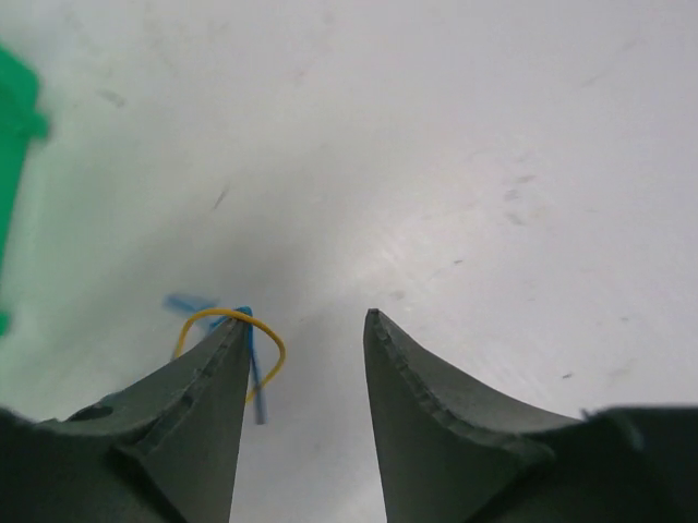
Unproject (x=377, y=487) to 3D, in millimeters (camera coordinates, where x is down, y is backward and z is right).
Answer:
(101, -210, 13)

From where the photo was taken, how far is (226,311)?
7.91 inches

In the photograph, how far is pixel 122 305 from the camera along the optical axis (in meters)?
0.206

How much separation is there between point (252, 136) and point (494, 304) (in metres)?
0.135

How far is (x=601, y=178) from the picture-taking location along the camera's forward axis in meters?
0.227

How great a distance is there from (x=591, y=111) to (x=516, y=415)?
0.667 feet

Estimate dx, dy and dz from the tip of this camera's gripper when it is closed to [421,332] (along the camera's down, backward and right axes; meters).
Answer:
(0.013, -0.067, 0.046)

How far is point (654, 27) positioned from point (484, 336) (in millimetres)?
167

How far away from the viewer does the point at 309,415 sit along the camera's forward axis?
0.687 feet

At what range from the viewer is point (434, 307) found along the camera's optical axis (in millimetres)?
217

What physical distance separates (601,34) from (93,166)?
246 millimetres

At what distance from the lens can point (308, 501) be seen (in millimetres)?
207

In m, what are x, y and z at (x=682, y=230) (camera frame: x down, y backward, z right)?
(-0.014, -0.229, 0.153)

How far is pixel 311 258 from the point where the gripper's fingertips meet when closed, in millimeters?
69

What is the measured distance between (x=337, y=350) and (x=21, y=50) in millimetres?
205

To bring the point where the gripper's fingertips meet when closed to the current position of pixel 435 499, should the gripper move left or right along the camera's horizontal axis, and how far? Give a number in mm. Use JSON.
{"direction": "right", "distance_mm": 26}

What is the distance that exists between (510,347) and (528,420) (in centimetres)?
16.0

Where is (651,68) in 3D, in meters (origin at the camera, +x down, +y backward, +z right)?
(-0.091, -0.232, 0.141)

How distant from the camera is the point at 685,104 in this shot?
0.233 m

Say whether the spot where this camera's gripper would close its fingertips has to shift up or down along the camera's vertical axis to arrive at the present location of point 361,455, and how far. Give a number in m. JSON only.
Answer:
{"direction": "down", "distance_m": 0.068}

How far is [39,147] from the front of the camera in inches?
8.15

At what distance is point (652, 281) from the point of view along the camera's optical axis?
22.6 cm
